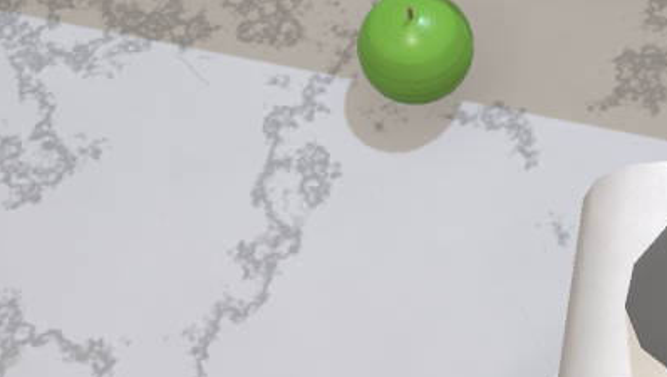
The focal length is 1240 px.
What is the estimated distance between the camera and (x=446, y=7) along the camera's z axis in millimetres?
655

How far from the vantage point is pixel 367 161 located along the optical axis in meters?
0.68

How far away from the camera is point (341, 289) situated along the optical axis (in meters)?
0.65

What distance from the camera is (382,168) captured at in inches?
26.76

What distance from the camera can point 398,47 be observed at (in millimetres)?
646

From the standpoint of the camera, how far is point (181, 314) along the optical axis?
2.169ft

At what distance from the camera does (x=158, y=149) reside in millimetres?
705
